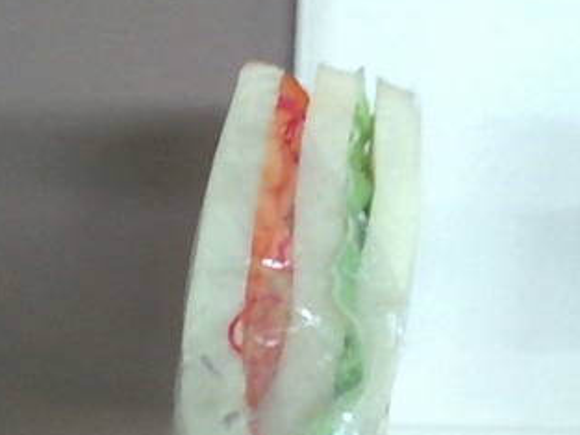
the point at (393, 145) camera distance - 15.6 centimetres
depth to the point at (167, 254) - 36.6 centimetres
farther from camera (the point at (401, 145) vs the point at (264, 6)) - the point at (264, 6)
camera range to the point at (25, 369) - 38.1 centimetres
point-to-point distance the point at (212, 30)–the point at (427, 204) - 13.0 centimetres
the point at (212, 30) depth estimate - 34.4 centimetres
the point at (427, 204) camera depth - 35.3 centimetres
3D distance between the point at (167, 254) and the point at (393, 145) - 22.9 centimetres
